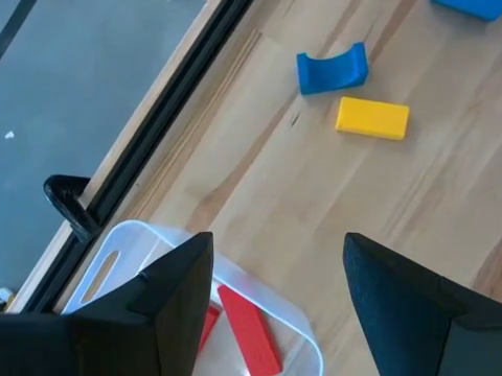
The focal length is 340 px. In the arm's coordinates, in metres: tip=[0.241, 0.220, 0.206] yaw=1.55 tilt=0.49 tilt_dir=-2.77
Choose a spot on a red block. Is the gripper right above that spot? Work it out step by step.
Red block: at (254, 337)
Where the gripper would land: (312, 234)
Gap right in the image ≈ -0.054 m
Gap up in the image ≈ -0.095 m
Image right, in the arm's axes = (cos(yaw), sin(yaw)) = (cos(1.55), sin(1.55)) = (0.021, 1.000)
Image up, in the arm's axes = (-sin(yaw), cos(yaw)) = (-1.000, 0.021)
Move = gap right × image right + gap up × image up = -0.054 × (0.021, 1.000) + (-0.095) × (-1.000, 0.021) = (0.094, -0.056) m
Target = tip + move = (0.241, 0.220) + (0.094, -0.056) = (0.335, 0.164) m
Length of the move = √(0.094² + (-0.056)²) = 0.109 m
Lined up (within 0.02 m)? 0.109 ≥ 0.02, so no
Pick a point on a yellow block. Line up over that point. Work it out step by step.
Yellow block: at (378, 119)
Where the gripper would land: (312, 234)
Gap right in the image ≈ 0.063 m
Gap up in the image ≈ 0.104 m
Image right, in the arm's axes = (cos(yaw), sin(yaw)) = (cos(1.55), sin(1.55)) = (0.021, 1.000)
Image up, in the arm's axes = (-sin(yaw), cos(yaw)) = (-1.000, 0.021)
Move = gap right × image right + gap up × image up = 0.063 × (0.021, 1.000) + 0.104 × (-1.000, 0.021) = (-0.103, 0.065) m
Target = tip + move = (0.241, 0.220) + (-0.103, 0.065) = (0.138, 0.285) m
Length of the move = √((-0.103)² + 0.065²) = 0.122 m
Already lined up (within 0.02 m)? 0.122 ≥ 0.02, so no
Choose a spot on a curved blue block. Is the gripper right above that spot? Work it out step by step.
Curved blue block: at (333, 73)
Where the gripper would land: (312, 234)
Gap right in the image ≈ 0.024 m
Gap up in the image ≈ 0.153 m
Image right, in the arm's axes = (cos(yaw), sin(yaw)) = (cos(1.55), sin(1.55)) = (0.021, 1.000)
Image up, in the arm's axes = (-sin(yaw), cos(yaw)) = (-1.000, 0.021)
Move = gap right × image right + gap up × image up = 0.024 × (0.021, 1.000) + 0.153 × (-1.000, 0.021) = (-0.152, 0.027) m
Target = tip + move = (0.241, 0.220) + (-0.152, 0.027) = (0.089, 0.247) m
Length of the move = √((-0.152)² + 0.027²) = 0.154 m
Lined up (within 0.02 m)? 0.154 ≥ 0.02, so no
